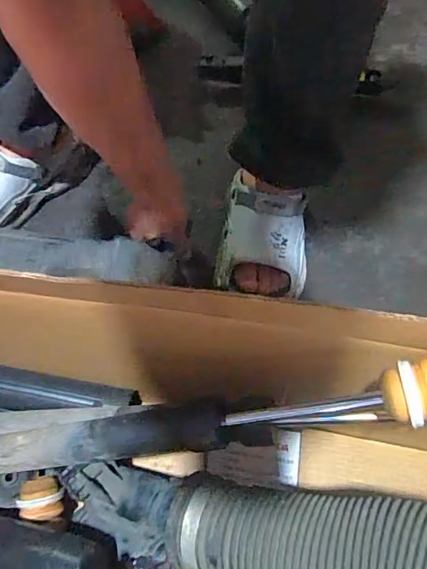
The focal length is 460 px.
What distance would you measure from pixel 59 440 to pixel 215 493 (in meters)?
0.17

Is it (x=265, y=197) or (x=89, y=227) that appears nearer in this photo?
(x=265, y=197)

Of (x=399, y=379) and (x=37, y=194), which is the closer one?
(x=399, y=379)

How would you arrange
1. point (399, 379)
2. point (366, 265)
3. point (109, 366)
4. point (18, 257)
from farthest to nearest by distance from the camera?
point (366, 265) → point (18, 257) → point (109, 366) → point (399, 379)

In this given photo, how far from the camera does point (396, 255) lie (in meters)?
0.73

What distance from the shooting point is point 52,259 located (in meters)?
0.61

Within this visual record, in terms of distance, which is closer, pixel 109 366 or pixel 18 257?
pixel 109 366

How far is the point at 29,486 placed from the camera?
49.4 cm

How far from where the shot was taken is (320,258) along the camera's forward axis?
718mm

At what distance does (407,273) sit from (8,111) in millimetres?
622

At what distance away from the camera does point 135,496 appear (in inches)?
17.71

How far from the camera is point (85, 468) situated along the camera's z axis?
47.5 centimetres

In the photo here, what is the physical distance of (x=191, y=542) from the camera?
1.267 ft

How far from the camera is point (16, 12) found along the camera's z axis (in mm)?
316

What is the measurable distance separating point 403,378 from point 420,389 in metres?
0.01

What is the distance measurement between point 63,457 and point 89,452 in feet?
0.10

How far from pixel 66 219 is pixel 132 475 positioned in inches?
18.26

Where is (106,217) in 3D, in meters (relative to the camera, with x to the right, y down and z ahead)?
(-0.184, -0.114, 0.783)

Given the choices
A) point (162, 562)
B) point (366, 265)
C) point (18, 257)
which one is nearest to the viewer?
point (162, 562)

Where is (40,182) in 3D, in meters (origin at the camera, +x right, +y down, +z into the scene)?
(-0.288, -0.168, 0.755)

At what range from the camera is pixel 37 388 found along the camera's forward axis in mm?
556

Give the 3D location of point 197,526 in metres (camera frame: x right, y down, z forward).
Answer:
(-0.014, 0.208, 0.389)
